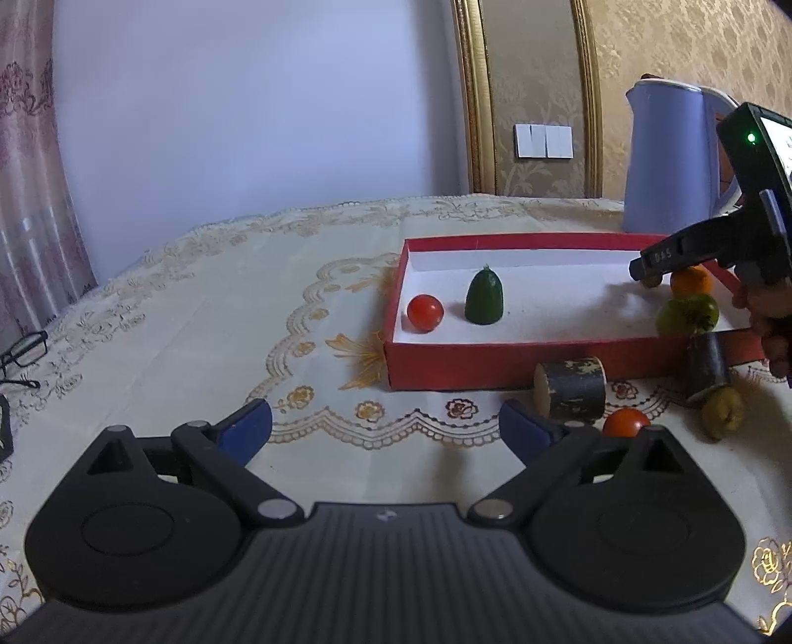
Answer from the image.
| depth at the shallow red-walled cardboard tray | 19.8 centimetres. |
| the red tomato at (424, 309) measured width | 2.7 centimetres. |
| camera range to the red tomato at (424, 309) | 26.2 centimetres. |
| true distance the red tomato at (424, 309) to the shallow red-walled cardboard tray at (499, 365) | 8.0 centimetres. |
